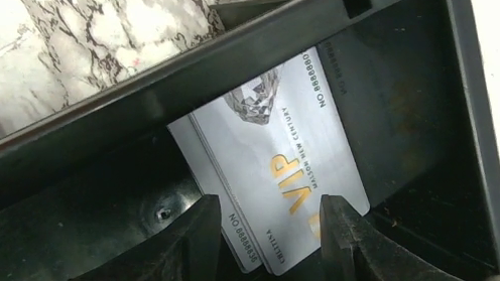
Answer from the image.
[request] In a mirror-image copy of this picture, where would the VIP credit card at (271, 133) be relative to the silvery-white credit card at (182, 130): left or right?
[reply] left
[request] Suppose the VIP credit card at (271, 133) is rotated so it points at the silvery-white credit card at (182, 130). Does it then point left or right in the camera's view?
[reply] left
